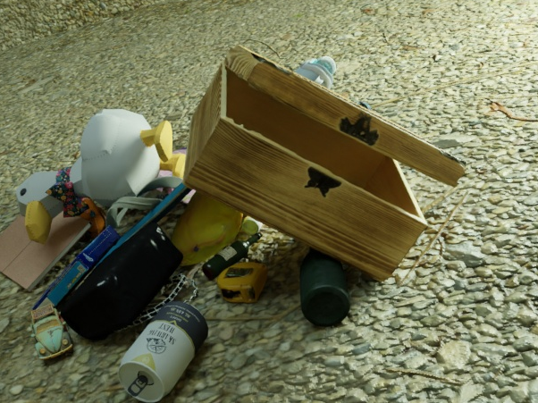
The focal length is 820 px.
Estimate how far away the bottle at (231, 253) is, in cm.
112.3
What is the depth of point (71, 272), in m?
1.107
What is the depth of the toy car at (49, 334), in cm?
107.3
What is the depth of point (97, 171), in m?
1.190
